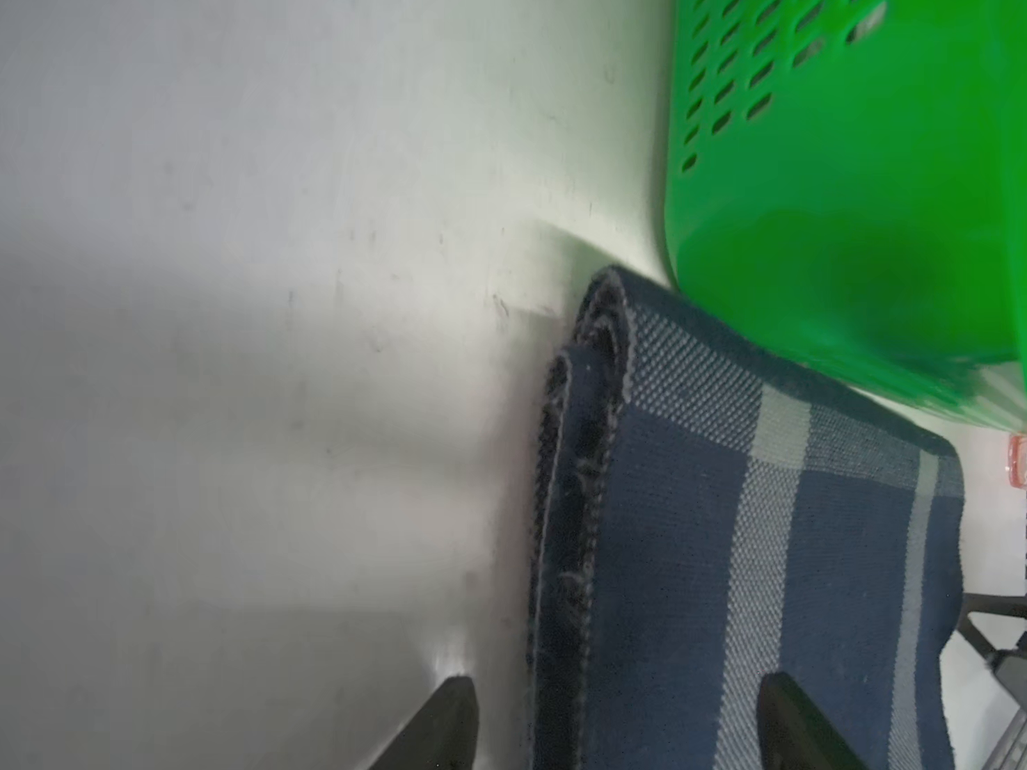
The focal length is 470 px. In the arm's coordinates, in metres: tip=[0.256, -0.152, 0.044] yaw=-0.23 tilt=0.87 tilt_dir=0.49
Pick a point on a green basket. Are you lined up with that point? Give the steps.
Green basket: pixel (886, 155)
Going straight down, the gripper lands at: (535, 647)
Offset right in the image ≈ 0.037 m
Offset up in the image ≈ 0.093 m
Image right, in the arm's axes = (cos(yaw), sin(yaw)) = (cos(-0.23), sin(-0.23)) = (0.974, -0.228)
Image up, in the arm's axes = (-sin(yaw), cos(yaw)) = (0.228, 0.974)
Move = offset right * image right + offset up * image up = 0.037 * (0.974, -0.228) + 0.093 * (0.228, 0.974) = (0.057, 0.082) m
Goal = tip + move = (0.256, -0.152) + (0.057, 0.082) = (0.313, -0.070) m
Distance to move = sqrt(0.057^2 + 0.082^2) = 0.100 m
Lined up (within 0.02 m)? 0.100 >= 0.02, so no
